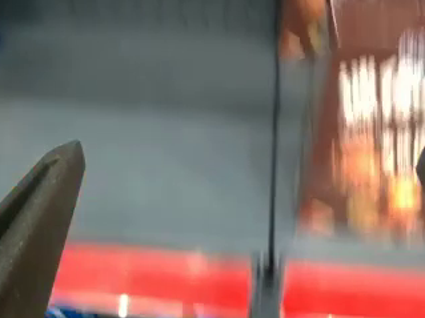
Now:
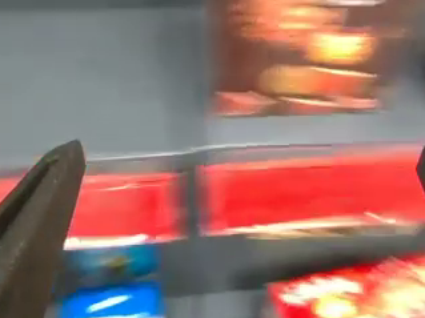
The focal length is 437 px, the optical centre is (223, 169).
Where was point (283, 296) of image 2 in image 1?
out of view
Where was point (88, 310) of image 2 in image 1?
out of view
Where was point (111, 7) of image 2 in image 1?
[225, 114]
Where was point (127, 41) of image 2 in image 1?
[235, 147]
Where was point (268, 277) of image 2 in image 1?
out of view
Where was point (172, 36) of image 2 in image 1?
[272, 147]
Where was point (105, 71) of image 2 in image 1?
[215, 171]
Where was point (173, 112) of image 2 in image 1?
[265, 216]
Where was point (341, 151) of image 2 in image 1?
[403, 274]
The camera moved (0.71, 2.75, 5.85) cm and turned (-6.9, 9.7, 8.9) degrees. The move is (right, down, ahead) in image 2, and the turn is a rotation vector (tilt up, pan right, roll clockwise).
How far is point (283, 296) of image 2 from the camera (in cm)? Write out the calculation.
Match in image 1: out of view, so can't triangulate
Depth: about 50.3 cm
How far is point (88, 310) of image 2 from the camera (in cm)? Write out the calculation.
Match in image 1: out of view, so can't triangulate
Depth: about 45.7 cm
